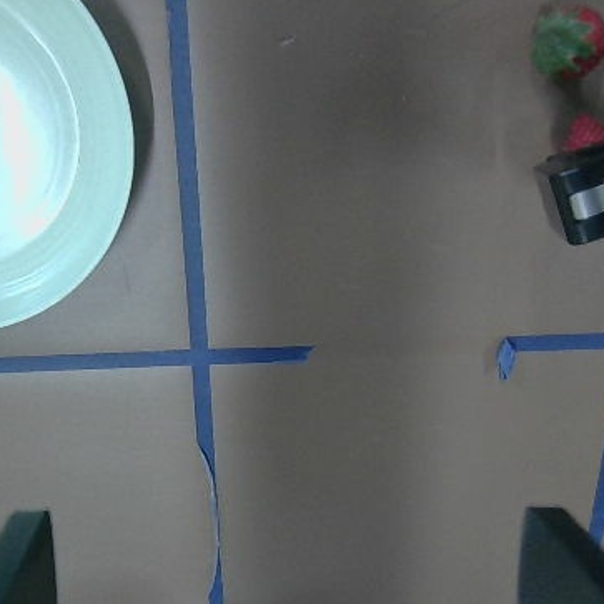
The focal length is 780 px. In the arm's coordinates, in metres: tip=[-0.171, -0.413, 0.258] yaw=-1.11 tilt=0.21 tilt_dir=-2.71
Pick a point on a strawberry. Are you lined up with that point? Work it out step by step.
Strawberry: at (569, 35)
Where the gripper would land: (265, 206)
Gap right in the picture ≈ 0.131 m
Gap up in the picture ≈ 0.080 m
Picture right, in the arm's axes = (cos(yaw), sin(yaw)) = (cos(-1.11), sin(-1.11)) = (0.445, -0.896)
Picture up, in the arm's axes = (-sin(yaw), cos(yaw)) = (0.896, 0.445)
Move = gap right × picture right + gap up × picture up = 0.131 × (0.445, -0.896) + 0.080 × (0.896, 0.445) = (0.130, -0.082) m
Target = tip + move = (-0.171, -0.413) + (0.130, -0.082) = (-0.041, -0.495) m
Length of the move = √(0.130² + (-0.082)²) = 0.154 m
Lined up (within 0.02 m)? 0.154 ≥ 0.02, so no
